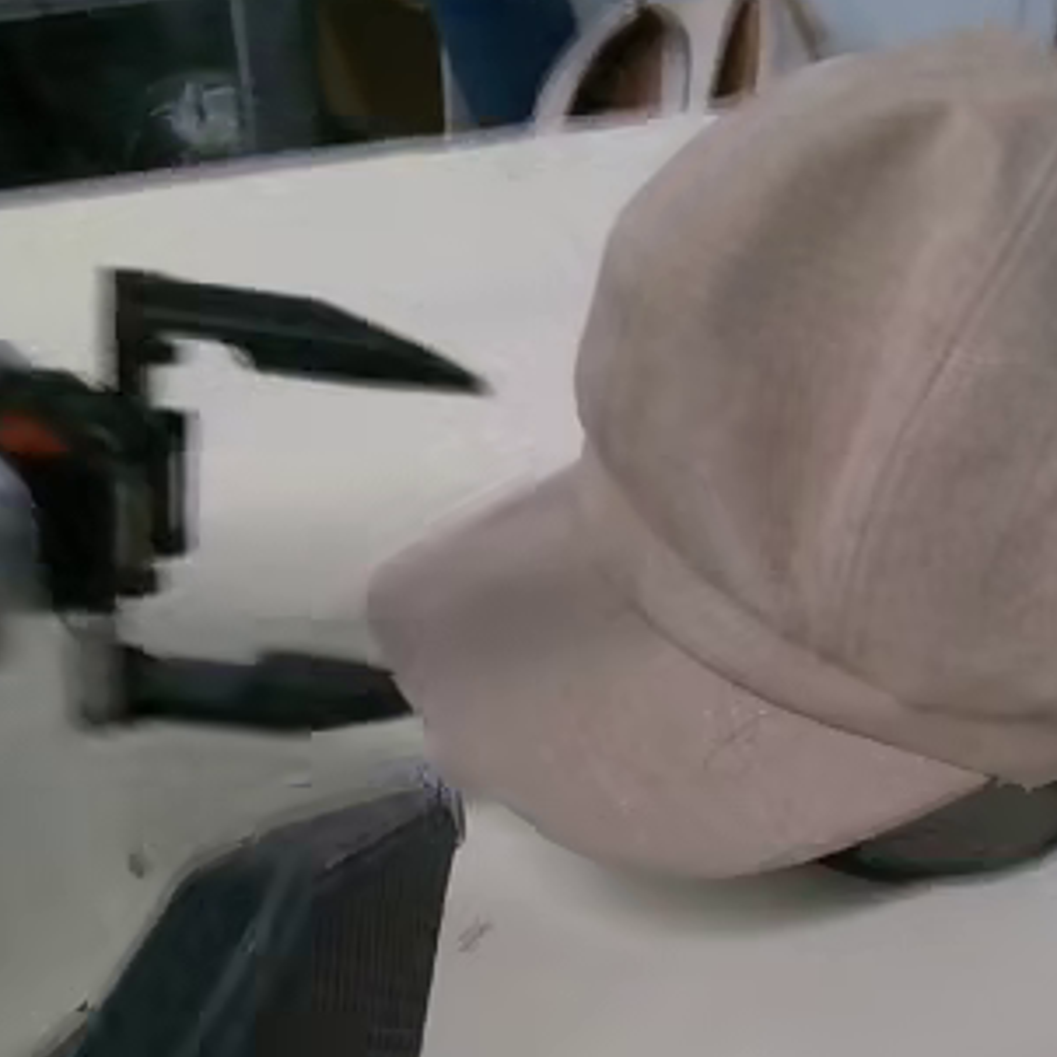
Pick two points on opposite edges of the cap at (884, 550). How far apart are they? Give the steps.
Real span ≈ 15.9 cm
Edge pixels: (718, 128), (977, 786)
Apparent span = √((977 − 718)² + (786 − 128)²) = 707 px
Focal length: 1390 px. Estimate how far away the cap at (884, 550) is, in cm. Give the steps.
Depth = focal length × real span / apparent span = 1390 × 15.9 / 707 = 31.3 cm
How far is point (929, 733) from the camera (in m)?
0.31
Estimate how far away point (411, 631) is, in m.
0.36
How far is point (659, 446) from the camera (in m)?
0.30
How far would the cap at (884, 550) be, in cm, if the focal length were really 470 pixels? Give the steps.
Depth = focal length × real span / apparent span = 470 × 15.9 / 707 = 10.6 cm
